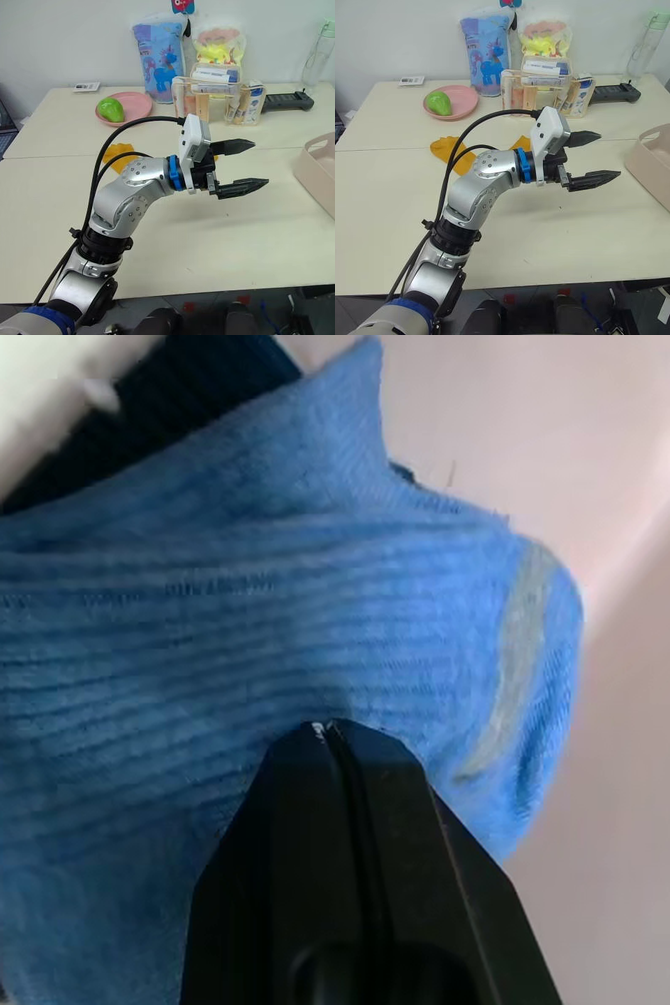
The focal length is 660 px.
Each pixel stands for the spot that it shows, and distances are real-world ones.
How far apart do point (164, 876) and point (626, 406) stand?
0.174m

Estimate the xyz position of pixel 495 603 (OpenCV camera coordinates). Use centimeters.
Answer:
(2.7, -1.1, 11.7)

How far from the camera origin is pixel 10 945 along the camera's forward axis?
3.53 inches

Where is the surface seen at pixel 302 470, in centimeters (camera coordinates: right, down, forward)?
(-0.5, -2.9, 9.5)

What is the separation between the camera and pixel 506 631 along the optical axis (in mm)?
120

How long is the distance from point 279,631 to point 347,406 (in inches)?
1.51

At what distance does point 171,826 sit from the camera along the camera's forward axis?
0.090 meters

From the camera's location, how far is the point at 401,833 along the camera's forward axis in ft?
0.222

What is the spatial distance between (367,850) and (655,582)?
16.8 cm

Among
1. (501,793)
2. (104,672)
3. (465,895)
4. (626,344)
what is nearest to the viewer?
(465,895)

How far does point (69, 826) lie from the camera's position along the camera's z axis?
86 mm

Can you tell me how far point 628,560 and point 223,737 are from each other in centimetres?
15.8

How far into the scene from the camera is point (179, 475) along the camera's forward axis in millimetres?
89

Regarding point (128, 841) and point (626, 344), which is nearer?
point (128, 841)

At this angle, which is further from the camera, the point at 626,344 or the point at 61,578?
the point at 626,344

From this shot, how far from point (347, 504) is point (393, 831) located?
51 millimetres

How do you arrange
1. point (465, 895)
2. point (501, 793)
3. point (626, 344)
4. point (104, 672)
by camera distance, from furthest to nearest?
point (626, 344) → point (501, 793) → point (104, 672) → point (465, 895)

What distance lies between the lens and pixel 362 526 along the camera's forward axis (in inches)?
3.83

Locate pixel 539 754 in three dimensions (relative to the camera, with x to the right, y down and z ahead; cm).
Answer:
(4.1, 1.7, 13.7)

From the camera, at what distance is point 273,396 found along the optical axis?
0.309ft

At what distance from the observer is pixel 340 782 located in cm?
7.5

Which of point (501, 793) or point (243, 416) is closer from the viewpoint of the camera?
point (243, 416)

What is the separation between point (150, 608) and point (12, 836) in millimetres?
36
